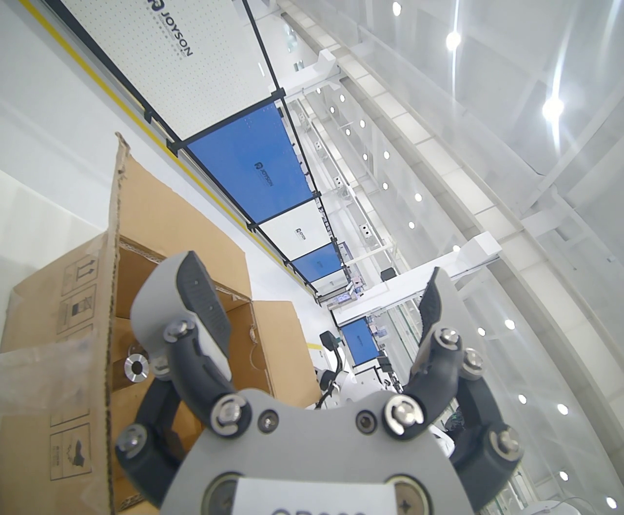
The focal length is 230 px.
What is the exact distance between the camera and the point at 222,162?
2.50m

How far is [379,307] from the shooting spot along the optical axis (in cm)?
605.5

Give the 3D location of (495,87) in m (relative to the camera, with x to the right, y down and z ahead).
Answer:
(3.104, -2.995, 3.801)

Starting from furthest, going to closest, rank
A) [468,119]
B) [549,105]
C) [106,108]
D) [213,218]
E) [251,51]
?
[468,119] → [549,105] → [213,218] → [251,51] → [106,108]

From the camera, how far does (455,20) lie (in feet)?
12.03

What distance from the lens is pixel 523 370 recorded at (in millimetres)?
5096

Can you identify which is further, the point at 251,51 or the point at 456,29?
the point at 456,29

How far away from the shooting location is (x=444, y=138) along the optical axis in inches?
206.89

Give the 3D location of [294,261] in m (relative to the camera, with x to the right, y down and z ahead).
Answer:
(-0.456, 0.077, 4.665)

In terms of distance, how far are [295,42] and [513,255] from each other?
8.02 metres

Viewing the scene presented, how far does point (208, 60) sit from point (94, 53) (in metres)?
0.80

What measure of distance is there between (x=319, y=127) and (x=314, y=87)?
1234 millimetres

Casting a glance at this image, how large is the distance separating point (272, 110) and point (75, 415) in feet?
8.46

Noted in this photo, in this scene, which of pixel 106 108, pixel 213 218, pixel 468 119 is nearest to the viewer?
pixel 106 108

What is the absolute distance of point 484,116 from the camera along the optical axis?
4.25m

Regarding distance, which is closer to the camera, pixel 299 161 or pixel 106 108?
pixel 106 108

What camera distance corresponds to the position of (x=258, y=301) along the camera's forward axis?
504mm

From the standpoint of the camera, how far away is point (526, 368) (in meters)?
4.99

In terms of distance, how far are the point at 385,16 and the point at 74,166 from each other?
22.647ft

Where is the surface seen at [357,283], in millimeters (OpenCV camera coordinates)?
(1145, 742, 6709)

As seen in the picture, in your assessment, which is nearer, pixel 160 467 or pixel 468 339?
pixel 160 467

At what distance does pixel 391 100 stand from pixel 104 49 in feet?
20.33

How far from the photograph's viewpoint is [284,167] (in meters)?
2.81
